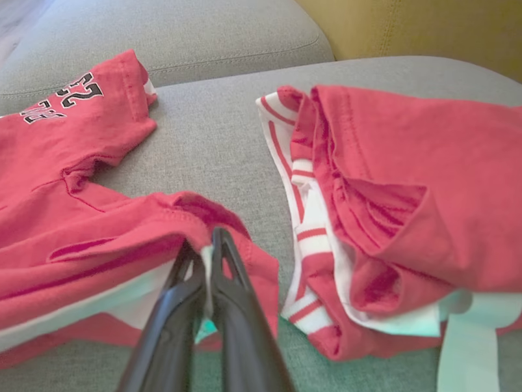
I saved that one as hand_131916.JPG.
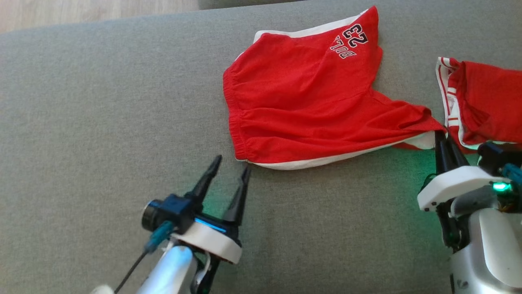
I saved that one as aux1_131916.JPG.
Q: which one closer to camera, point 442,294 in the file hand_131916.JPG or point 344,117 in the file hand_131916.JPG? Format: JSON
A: {"answer": "point 442,294 in the file hand_131916.JPG"}
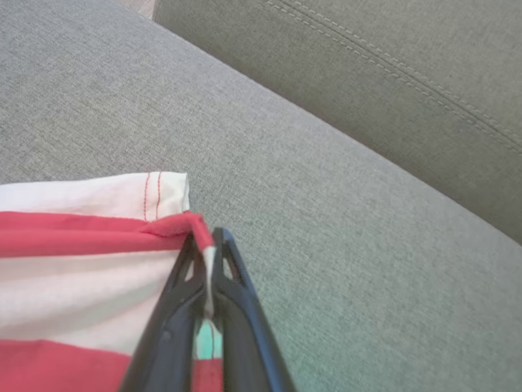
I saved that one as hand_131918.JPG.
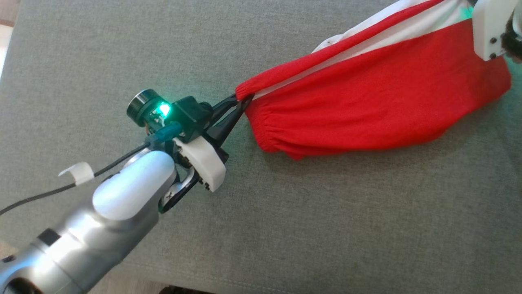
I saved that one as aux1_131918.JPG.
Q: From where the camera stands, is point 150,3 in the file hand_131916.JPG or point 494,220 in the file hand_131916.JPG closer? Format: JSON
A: {"answer": "point 494,220 in the file hand_131916.JPG"}
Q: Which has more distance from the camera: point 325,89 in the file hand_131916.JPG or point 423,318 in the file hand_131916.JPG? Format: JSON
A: {"answer": "point 325,89 in the file hand_131916.JPG"}
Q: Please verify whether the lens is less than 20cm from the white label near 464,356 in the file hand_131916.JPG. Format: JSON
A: {"answer": true}
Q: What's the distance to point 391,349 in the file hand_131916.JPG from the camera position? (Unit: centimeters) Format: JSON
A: {"answer_cm": 13.4}
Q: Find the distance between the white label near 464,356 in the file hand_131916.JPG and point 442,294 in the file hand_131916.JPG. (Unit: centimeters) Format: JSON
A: {"answer_cm": 3.3}
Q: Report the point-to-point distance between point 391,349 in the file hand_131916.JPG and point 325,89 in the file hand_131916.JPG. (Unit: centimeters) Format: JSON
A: {"answer_cm": 13.3}
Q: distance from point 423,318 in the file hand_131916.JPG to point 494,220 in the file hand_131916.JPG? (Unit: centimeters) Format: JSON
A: {"answer_cm": 5.4}
